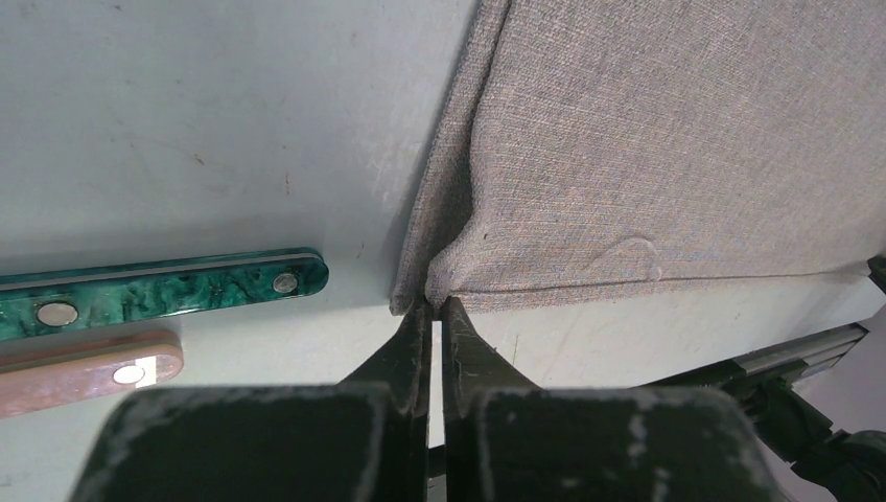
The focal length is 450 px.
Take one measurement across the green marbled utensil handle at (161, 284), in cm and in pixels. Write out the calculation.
True span ≈ 1.3 cm
Opposite edges: (158, 261), (165, 316)
Apparent span = √((165 − 158)² + (316 − 261)²) = 55 px
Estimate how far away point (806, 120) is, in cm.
21.1
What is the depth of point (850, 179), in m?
0.279
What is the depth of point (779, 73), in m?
0.179
